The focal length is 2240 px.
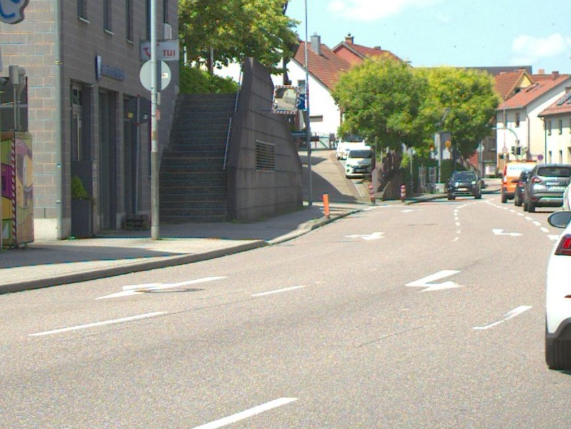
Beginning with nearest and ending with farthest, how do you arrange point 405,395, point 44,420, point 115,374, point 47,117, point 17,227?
1. point 44,420
2. point 405,395
3. point 115,374
4. point 17,227
5. point 47,117

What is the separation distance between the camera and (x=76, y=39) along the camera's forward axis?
41.3 metres

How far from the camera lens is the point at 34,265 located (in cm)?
3134

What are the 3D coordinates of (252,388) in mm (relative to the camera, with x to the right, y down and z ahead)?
(-210, 1119, 14550)

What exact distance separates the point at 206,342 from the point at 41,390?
3.76 m

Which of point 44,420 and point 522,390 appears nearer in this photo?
point 44,420

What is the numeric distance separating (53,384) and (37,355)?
2.40 m

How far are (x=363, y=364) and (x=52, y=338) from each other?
3573 millimetres

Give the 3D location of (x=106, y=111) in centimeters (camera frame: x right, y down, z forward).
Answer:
(-361, -207, 4502)

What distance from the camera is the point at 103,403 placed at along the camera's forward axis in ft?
44.9

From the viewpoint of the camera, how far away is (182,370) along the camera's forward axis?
1566cm

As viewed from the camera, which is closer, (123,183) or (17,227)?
(17,227)

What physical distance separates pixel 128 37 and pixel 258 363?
31.1 m

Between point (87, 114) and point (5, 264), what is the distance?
1079cm

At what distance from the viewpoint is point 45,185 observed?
3670 centimetres

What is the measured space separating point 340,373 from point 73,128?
86.5 ft

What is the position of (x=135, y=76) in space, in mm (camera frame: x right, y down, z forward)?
(-3187, -2918, 47673)

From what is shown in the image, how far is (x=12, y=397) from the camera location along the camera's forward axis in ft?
45.4

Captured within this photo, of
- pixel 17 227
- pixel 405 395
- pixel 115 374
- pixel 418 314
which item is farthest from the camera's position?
pixel 17 227

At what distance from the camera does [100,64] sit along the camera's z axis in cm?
4312

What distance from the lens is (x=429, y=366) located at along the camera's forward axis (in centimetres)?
1610

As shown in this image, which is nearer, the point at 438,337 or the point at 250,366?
the point at 250,366

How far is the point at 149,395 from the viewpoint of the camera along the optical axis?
14.1 m
